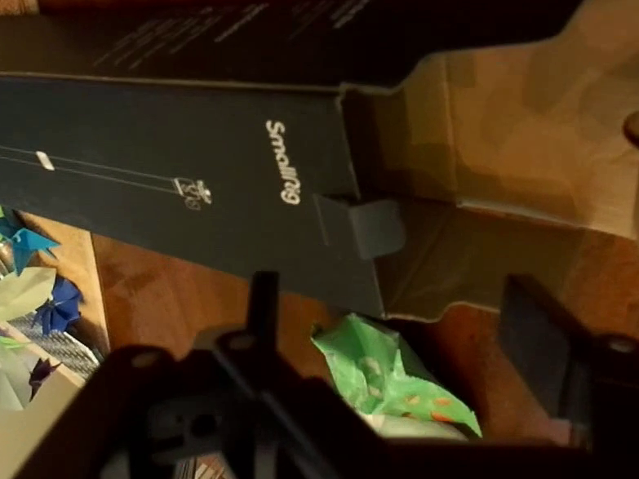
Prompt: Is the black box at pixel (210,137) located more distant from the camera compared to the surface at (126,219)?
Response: no

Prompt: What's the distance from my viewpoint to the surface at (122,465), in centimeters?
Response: Depth: 8.7 cm.

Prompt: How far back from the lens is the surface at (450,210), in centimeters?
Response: The camera is 23.9 cm from the surface at (450,210).

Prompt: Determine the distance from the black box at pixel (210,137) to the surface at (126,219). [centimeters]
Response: Roughly 8.9 cm in a straight line.

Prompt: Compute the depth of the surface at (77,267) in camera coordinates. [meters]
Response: That's 0.534 m.

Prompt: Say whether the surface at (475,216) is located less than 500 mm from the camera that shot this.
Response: yes

